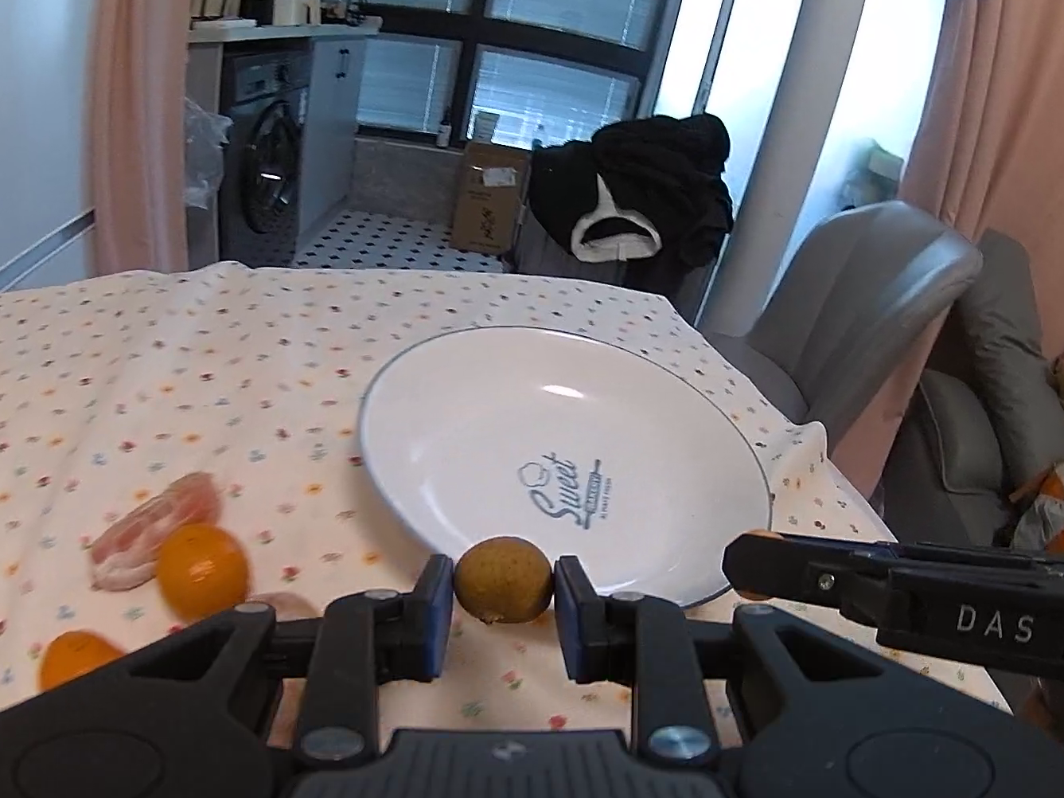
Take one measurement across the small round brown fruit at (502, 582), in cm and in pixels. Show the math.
Physical size: about 2.2 cm
Opposite edges: (501, 536), (503, 623)
Apparent size = sqrt((503 - 501)^2 + (623 - 536)^2) = 87 px
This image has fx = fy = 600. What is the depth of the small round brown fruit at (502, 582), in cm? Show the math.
Depth = focal length * physical size / apparent size = 600 * 2.2 / 87 = 15.2 cm
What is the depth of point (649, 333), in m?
0.481
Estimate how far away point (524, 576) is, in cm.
14.2
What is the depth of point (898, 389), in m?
1.070
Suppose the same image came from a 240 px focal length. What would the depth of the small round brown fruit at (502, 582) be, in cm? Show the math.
Depth = focal length * physical size / apparent size = 240 * 2.2 / 87 = 6.1 cm
